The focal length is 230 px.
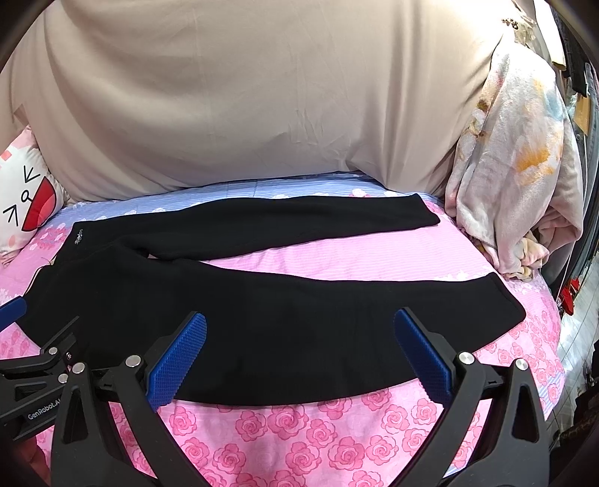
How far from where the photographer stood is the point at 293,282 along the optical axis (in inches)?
11.76

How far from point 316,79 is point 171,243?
0.397 meters

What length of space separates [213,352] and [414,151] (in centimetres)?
57.5

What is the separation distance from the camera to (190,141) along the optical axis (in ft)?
1.340

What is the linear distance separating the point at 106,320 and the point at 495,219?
0.765 metres

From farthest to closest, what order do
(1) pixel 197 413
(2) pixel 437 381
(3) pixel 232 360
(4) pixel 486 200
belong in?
(4) pixel 486 200
(3) pixel 232 360
(1) pixel 197 413
(2) pixel 437 381

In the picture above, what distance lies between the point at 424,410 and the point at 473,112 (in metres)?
0.612

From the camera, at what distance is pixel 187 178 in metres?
0.506

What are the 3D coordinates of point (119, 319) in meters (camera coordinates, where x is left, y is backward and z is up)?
(0.234, -0.224, -0.097)

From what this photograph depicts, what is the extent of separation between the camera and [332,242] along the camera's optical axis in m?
0.400

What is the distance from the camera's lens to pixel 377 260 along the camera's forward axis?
0.364 metres

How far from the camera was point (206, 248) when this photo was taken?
0.347m

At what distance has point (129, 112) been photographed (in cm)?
32.1

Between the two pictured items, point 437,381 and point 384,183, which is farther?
point 384,183

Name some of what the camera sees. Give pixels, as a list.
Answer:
- floral blanket (520, 165)

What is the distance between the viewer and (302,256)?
36.6cm

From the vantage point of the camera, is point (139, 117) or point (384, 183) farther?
point (384, 183)

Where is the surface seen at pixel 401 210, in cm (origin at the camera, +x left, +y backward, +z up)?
(-23.1, -48.0, 7.8)
